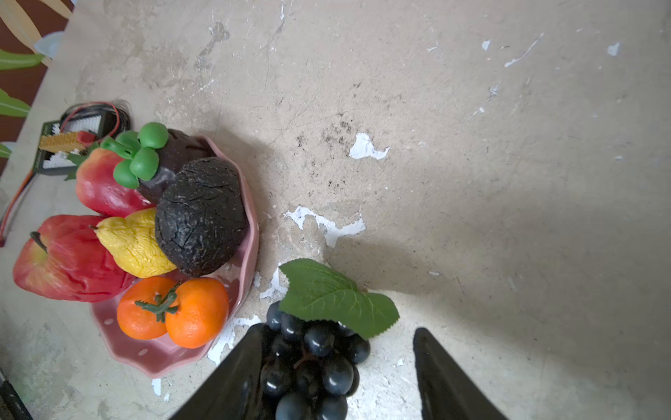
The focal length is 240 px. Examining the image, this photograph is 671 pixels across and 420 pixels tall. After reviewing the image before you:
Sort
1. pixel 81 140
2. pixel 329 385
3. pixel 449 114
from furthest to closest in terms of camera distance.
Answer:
1. pixel 81 140
2. pixel 449 114
3. pixel 329 385

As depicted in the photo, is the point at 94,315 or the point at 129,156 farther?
the point at 94,315

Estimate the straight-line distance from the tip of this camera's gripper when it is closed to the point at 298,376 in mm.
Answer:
54

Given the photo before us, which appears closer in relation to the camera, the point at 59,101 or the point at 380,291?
the point at 380,291

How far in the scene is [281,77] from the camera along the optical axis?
8.97 inches

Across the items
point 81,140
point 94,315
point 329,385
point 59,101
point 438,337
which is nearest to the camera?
point 329,385

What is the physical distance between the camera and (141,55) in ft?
1.009

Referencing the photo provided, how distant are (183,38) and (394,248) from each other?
1.102 feet

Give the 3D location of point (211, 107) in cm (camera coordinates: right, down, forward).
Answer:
(-13.0, -10.1, 25.1)

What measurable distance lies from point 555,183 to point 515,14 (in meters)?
0.119

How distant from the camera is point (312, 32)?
8.83 inches

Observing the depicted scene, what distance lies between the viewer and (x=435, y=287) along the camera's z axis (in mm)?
158

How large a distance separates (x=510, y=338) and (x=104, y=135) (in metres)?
0.433

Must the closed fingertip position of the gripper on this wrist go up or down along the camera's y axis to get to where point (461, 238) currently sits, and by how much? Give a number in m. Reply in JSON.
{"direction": "up", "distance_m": 0.033}

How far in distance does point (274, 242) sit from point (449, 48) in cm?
19.9

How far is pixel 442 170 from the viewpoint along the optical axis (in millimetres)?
168

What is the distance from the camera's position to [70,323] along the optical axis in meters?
0.270

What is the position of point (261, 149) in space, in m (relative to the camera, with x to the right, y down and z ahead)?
(-0.068, -0.053, 0.221)

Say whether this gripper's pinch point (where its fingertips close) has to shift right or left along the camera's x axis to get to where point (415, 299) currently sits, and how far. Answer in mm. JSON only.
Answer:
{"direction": "right", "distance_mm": 55}

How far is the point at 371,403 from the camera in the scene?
0.521 ft

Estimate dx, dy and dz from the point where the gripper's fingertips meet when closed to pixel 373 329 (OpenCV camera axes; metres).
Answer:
(0.019, 0.004, 0.020)

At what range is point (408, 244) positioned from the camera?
16.7 cm

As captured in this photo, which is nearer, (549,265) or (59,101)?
(549,265)

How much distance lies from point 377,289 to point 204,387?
0.405ft

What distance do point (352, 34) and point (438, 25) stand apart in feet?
0.233

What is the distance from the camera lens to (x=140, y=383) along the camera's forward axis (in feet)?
0.736

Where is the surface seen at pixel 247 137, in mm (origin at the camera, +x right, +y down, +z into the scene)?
(-84, -66, 229)
